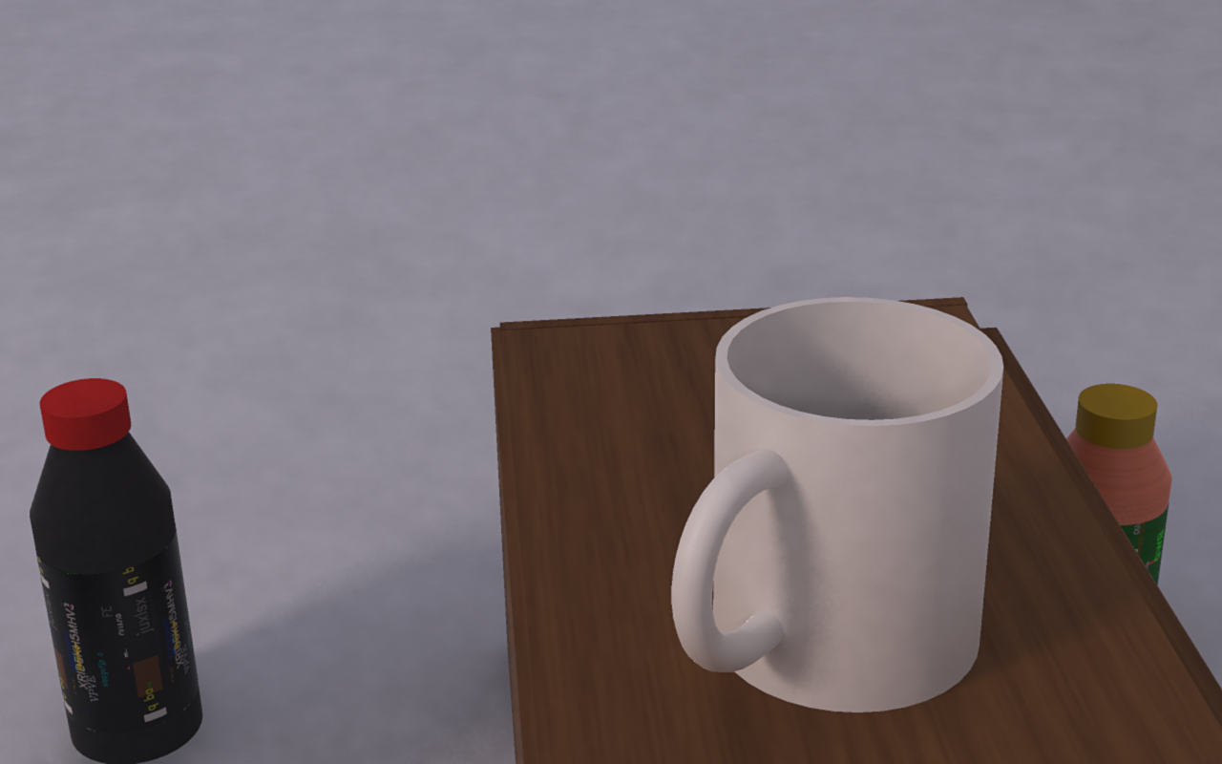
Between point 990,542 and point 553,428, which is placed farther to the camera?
point 553,428

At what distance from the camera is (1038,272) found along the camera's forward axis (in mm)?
1098

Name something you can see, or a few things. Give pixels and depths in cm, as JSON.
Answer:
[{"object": "mug", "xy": [844, 504], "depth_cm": 47.1}]

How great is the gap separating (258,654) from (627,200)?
20.19 inches

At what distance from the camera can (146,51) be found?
4.943 ft

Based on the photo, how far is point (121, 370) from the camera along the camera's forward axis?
1.008m

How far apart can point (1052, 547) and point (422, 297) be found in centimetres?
57.6

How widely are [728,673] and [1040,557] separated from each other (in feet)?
0.364

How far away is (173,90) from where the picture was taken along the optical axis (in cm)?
141.9

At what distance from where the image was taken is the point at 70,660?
69.8 cm

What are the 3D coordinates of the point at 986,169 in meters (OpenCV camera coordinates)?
(0.247, -0.140, 1.245)

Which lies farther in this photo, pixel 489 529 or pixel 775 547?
pixel 489 529

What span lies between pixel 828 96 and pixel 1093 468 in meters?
0.687

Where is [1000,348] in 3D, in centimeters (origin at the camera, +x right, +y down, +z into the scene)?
(14.5, -1.3, 70.6)

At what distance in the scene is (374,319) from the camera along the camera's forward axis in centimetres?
105.8

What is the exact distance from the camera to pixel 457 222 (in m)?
1.180

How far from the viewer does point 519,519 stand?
0.589 m

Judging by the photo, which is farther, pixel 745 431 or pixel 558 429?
pixel 558 429
